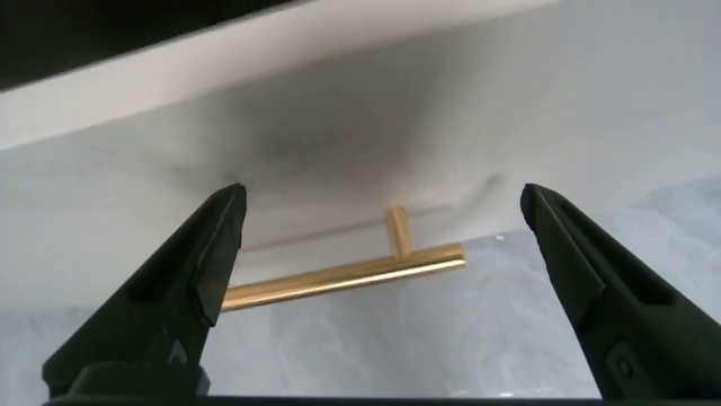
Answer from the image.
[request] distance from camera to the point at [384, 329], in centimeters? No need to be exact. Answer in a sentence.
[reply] The estimated depth of the point at [384, 329] from the camera is 59 cm.
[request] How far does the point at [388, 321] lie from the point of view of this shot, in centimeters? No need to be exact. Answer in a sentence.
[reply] The camera sees the point at [388, 321] at a depth of 59 cm.
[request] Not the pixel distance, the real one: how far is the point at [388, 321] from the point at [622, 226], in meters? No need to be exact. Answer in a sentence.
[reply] Measured in 3D, the distance from the point at [388, 321] to the point at [622, 226] is 0.39 m.
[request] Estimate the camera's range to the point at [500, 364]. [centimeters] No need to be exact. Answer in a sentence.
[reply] From where the picture was taken, the point at [500, 364] is about 53 cm away.
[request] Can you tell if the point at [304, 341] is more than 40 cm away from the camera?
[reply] yes
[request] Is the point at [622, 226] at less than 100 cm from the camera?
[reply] yes
